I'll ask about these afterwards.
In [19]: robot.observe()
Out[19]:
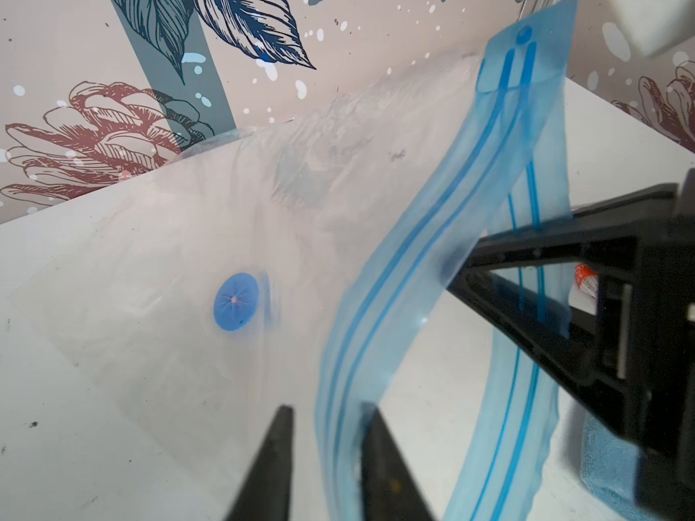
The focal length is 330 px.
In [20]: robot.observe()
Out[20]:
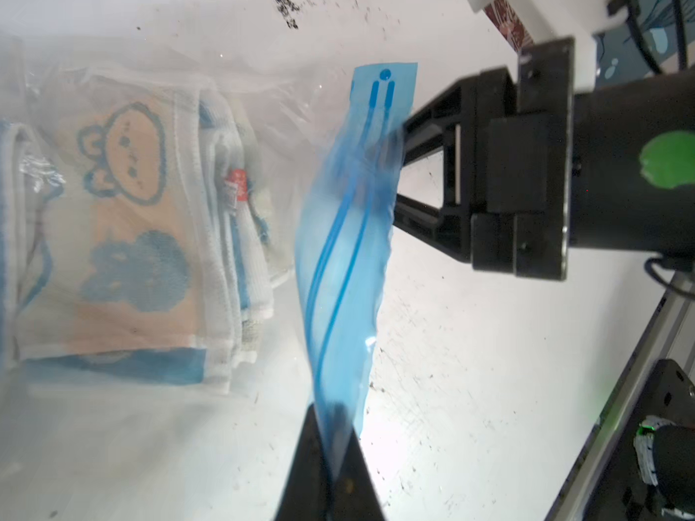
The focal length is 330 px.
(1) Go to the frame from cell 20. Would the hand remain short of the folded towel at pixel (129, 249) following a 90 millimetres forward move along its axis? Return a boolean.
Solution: True
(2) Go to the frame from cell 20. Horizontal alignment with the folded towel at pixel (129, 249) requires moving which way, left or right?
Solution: Left.
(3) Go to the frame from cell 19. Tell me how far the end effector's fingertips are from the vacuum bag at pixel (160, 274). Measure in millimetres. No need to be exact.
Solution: 325 millimetres.
